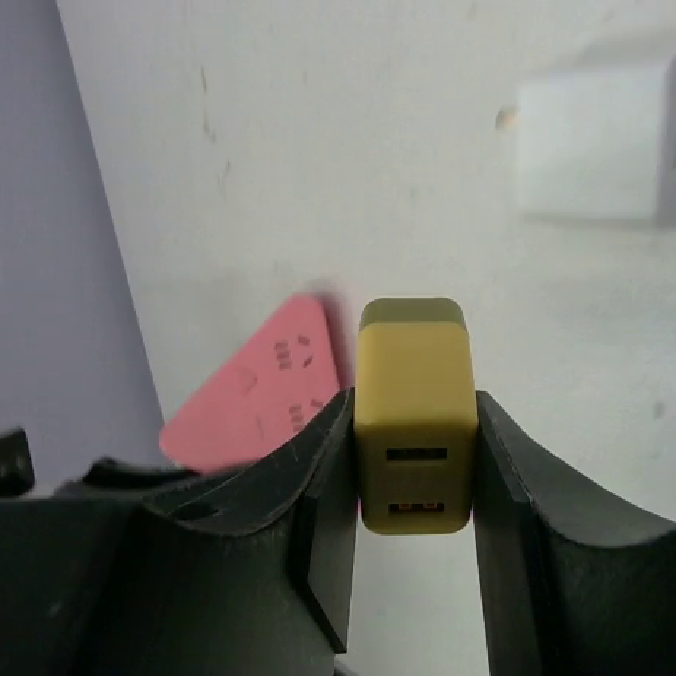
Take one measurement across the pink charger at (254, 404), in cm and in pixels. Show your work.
True size ≈ 11.8 cm
Edge pixels: (191, 468), (327, 332)
Size in pixels = √((327 − 191)² + (468 − 332)²) = 192 px
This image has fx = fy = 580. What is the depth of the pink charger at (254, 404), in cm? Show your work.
Distance from the camera = focal length × true size ÷ size in pixels = 580 × 11.8 ÷ 192 = 35.6 cm
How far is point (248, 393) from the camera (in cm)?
34.8
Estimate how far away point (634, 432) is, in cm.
23.8
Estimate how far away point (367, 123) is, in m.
0.308
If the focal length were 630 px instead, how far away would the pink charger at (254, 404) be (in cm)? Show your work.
Distance from the camera = focal length × true size ÷ size in pixels = 630 × 11.8 ÷ 192 = 38.7 cm
